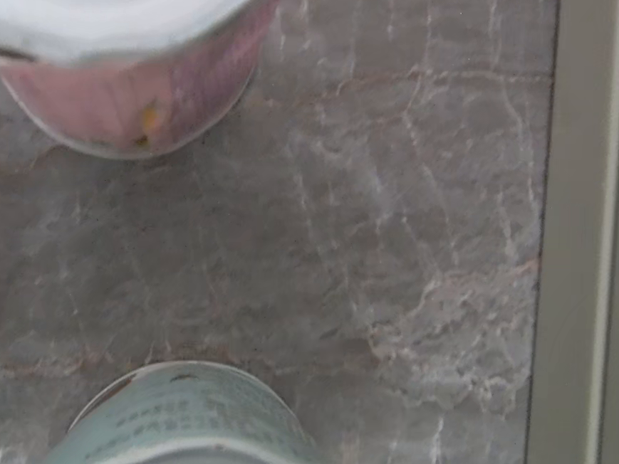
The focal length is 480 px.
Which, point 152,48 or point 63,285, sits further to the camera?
point 63,285

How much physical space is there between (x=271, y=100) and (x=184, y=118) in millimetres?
37

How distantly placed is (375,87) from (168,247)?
7.1 centimetres

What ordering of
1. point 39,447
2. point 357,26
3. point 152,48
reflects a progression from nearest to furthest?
point 152,48, point 39,447, point 357,26

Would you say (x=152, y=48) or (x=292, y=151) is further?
(x=292, y=151)

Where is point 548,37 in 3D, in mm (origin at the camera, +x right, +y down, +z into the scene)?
(65, -52, 160)

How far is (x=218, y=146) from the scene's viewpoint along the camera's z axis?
13.1 centimetres

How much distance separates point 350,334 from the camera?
0.453 feet

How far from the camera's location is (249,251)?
0.13 meters

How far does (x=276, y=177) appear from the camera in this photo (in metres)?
0.14

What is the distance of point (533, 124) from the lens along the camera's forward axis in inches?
6.19

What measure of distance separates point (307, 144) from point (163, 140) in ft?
0.14

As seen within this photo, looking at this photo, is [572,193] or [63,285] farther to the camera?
[572,193]

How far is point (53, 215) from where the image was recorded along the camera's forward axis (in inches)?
4.60

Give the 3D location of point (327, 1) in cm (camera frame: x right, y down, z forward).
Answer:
(0.3, -6.0, 14.2)

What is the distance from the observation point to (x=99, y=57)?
68mm

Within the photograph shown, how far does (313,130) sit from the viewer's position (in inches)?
5.46

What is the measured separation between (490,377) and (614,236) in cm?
4.5

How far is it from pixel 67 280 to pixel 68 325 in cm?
1.1

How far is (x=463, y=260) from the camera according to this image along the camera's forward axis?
0.15 meters

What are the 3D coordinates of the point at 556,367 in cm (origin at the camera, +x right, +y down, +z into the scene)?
(6.4, 3.5, 14.6)

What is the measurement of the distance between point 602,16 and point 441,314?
8.4cm

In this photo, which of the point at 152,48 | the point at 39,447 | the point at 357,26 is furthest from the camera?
the point at 357,26
